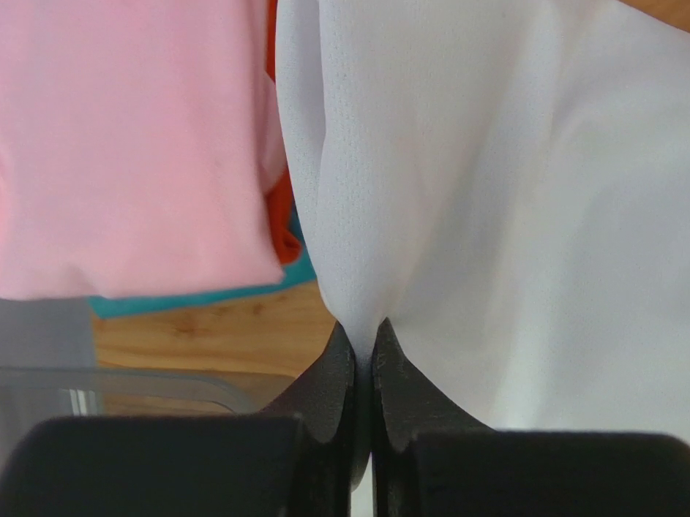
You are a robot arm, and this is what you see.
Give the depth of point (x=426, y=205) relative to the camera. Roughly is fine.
6 inches.
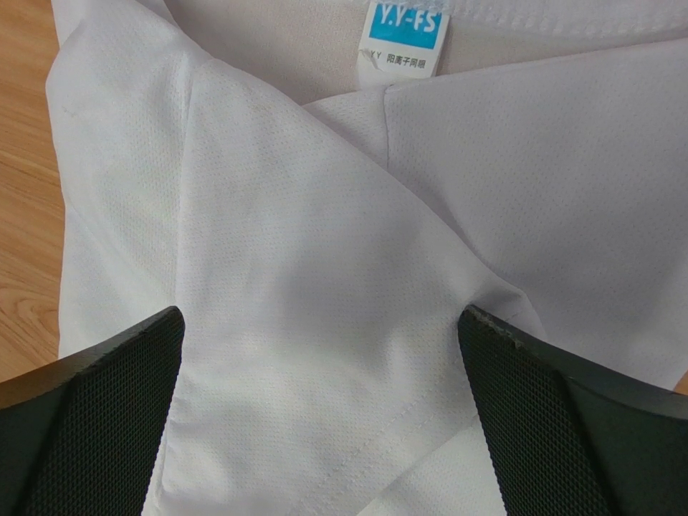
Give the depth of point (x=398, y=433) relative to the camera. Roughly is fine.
7 inches.
